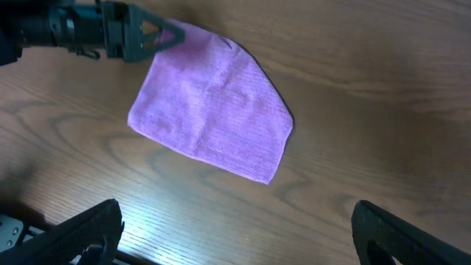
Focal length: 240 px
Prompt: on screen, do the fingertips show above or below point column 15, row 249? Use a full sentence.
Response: In the camera image, the fingertips are above point column 15, row 249.

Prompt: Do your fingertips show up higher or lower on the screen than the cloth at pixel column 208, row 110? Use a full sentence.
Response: In the photo, the fingertips appear lower than the cloth at pixel column 208, row 110.

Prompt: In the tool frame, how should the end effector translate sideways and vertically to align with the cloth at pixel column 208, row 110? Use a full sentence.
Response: The alignment correction needed for the cloth at pixel column 208, row 110 in the gripper's frame is 4.7 centimetres left and 7.4 centimetres down.

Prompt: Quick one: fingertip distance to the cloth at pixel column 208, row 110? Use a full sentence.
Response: Measured from the fingertips, the cloth is 35.1 centimetres away.

